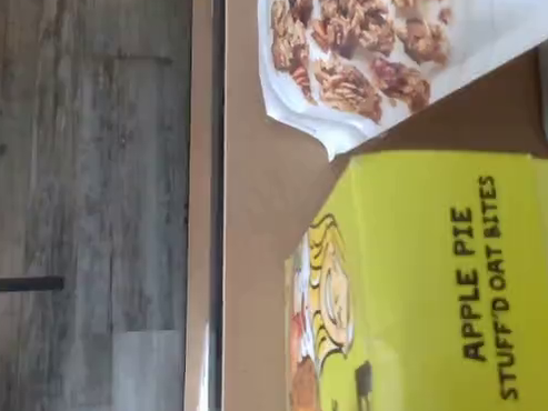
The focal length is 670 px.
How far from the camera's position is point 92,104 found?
3.367ft

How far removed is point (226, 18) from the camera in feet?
0.99

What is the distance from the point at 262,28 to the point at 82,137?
2.577 feet

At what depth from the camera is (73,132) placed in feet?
3.32

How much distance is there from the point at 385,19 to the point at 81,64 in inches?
36.01

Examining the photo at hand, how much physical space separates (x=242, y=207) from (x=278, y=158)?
27mm

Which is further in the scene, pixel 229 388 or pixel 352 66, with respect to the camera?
pixel 229 388

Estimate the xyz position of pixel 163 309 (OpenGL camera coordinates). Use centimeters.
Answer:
(-15.9, -15.0, -97.1)

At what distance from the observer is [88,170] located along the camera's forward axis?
100.2cm

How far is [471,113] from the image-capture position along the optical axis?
0.31 m

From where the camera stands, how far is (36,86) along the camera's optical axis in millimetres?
1021

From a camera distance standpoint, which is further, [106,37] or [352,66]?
[106,37]

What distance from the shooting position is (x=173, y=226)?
1001 millimetres

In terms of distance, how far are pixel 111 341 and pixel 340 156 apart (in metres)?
0.74

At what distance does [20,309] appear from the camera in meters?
0.94

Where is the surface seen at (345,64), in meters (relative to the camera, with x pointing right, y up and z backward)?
(0.024, 0.048, -0.228)

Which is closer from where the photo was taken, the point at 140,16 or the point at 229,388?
the point at 229,388

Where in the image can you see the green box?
(452, 306)

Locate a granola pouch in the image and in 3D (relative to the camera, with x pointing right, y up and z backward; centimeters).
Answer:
(386, 17), at (3.3, 5.6, -20.0)
